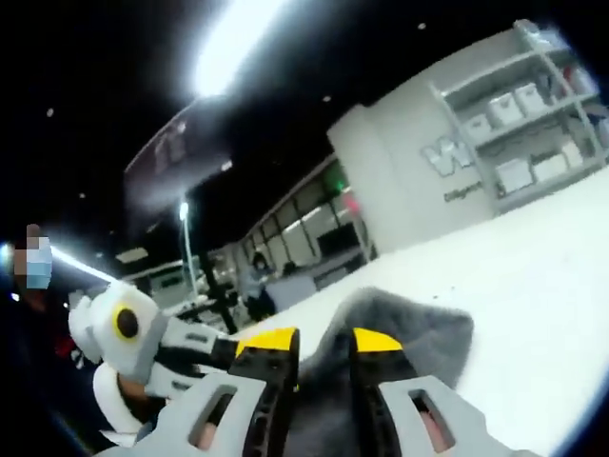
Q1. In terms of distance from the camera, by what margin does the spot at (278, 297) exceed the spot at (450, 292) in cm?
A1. The spot at (278, 297) sits deeper in the scene than the spot at (450, 292), by 228 cm.

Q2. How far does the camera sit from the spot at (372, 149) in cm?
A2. The spot at (372, 149) sits 244 cm from the camera.

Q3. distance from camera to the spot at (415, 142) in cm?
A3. The spot at (415, 142) sits 218 cm from the camera.

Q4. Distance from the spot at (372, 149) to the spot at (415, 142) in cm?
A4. The spot at (415, 142) and the spot at (372, 149) sit about 59 cm from each other.

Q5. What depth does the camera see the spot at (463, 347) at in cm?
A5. The spot at (463, 347) appears at a camera distance of 13 cm.

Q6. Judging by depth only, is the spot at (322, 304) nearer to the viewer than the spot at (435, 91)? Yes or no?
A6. yes

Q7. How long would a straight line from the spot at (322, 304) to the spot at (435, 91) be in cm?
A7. The actual distance between the spot at (322, 304) and the spot at (435, 91) is close to 206 cm.

